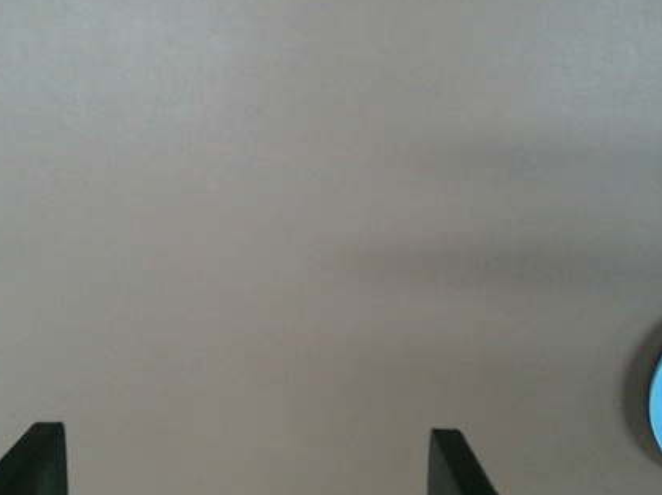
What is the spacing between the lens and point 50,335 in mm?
597

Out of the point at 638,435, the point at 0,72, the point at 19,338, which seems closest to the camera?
the point at 0,72

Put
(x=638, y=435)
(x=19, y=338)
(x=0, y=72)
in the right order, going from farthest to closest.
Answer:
1. (x=638, y=435)
2. (x=19, y=338)
3. (x=0, y=72)

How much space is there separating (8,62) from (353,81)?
31.3cm

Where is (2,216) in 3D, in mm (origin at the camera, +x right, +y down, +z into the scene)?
(-315, -29, 566)

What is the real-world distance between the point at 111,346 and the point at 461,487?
0.538 m

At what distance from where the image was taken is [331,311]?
1.965ft

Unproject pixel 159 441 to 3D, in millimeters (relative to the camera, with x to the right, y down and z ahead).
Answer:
(-177, 200, 628)

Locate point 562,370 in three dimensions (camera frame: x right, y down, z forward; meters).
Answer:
(0.225, 0.120, 0.621)

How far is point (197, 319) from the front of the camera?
59.7 centimetres

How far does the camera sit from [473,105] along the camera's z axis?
0.556 meters

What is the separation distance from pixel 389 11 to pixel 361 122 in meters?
0.099

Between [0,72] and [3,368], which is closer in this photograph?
[0,72]

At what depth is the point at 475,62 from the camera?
54.6 centimetres

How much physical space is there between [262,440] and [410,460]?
0.152 metres

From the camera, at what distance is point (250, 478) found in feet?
2.102

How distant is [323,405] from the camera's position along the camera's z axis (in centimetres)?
62.3

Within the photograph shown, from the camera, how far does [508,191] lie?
0.576 m

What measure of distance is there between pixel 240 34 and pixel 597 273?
39.9cm

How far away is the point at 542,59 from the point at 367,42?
6.08 inches

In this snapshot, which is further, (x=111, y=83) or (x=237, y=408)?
(x=237, y=408)

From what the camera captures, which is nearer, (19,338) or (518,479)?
(19,338)

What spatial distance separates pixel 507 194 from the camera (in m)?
0.576
